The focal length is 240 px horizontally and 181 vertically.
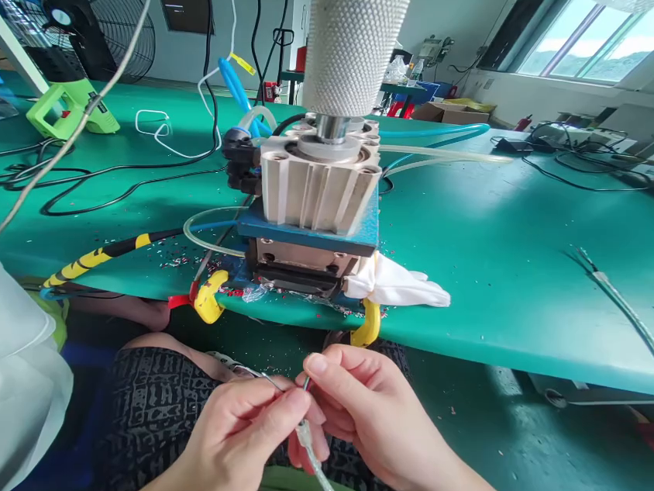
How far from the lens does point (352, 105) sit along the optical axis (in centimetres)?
9.2

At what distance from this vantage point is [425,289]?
23.0cm

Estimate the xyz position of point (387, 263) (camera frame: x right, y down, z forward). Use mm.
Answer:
(53, 21, 227)

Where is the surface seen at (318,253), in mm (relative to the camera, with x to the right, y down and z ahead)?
(-7, 7, 180)

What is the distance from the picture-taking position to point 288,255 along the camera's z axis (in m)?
0.186

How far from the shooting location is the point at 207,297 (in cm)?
23.0

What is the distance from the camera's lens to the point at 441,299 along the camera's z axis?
24.5 cm

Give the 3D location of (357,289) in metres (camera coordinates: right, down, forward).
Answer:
(0.024, 0.047, 0.209)

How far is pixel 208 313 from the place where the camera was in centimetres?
25.2

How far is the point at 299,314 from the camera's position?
0.858 ft

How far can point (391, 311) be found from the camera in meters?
0.279

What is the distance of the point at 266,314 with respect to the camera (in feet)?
0.853
